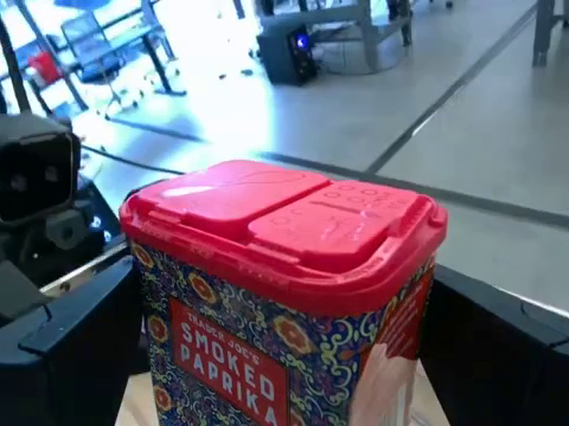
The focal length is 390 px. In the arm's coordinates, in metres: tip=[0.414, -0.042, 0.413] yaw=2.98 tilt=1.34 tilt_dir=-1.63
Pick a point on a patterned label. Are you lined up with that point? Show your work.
Patterned label: at (225, 362)
Spot straight below the gripper: (279, 274)
Gap right in the image ≈ -0.012 m
Gap up in the image ≈ -0.029 m
Image right, in the arm's axes = (cos(yaw), sin(yaw)) = (cos(2.98), sin(2.98)) = (-0.987, 0.161)
Image up, in the arm's axes = (-sin(yaw), cos(yaw)) = (-0.161, -0.987)
Move = gap right × image right + gap up × image up = -0.012 × (-0.987, 0.161) + (-0.029) × (-0.161, -0.987) = (0.017, 0.027) m
New position = tip + move = (0.414, -0.042) + (0.017, 0.027) = (0.431, -0.015) m
Distance to move = √(0.017² + 0.027²) = 0.032 m
Lined up (within 0.02 m)? 0.032 ≥ 0.02, so no
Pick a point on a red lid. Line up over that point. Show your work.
Red lid: at (320, 241)
Spot straight below the gripper: (279, 274)
Gap right in the image ≈ 0.016 m
Gap up in the image ≈ -0.026 m, after correcting for the viewing angle (in raw pixels, the point is above the landing spot)
Image right, in the arm's axes = (cos(yaw), sin(yaw)) = (cos(2.98), sin(2.98)) = (-0.987, 0.161)
Image up, in the arm's axes = (-sin(yaw), cos(yaw)) = (-0.161, -0.987)
Move = gap right × image right + gap up × image up = 0.016 × (-0.987, 0.161) + (-0.026) × (-0.161, -0.987) = (-0.012, 0.028) m
New position = tip + move = (0.414, -0.042) + (-0.012, 0.028) = (0.402, -0.014) m
Distance to move = √((-0.012)² + 0.028²) = 0.030 m
Lined up already (within 0.02 m)? 0.030 ≥ 0.02, so no
